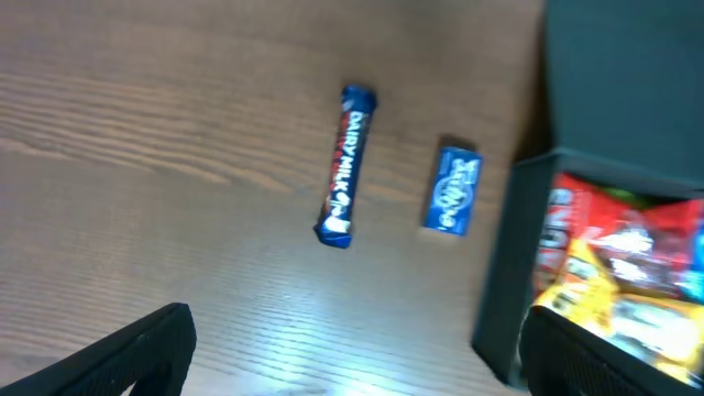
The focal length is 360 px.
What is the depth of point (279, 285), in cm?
34.2
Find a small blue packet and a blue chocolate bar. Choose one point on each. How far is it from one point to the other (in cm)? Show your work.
Small blue packet: pixel (452, 189), depth: about 32.4 cm
Blue chocolate bar: pixel (342, 165), depth: about 31.9 cm
Gap across the image: about 10.2 cm
Depth gap = 32.4 - 31.9 = 0.5 cm
Straight-line distance = sqrt(gap across the image^2 + depth gap^2) = sqrt(10.2^2 + 0.5^2) = 10.2 cm
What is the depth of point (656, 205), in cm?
31.3
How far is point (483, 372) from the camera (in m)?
0.343
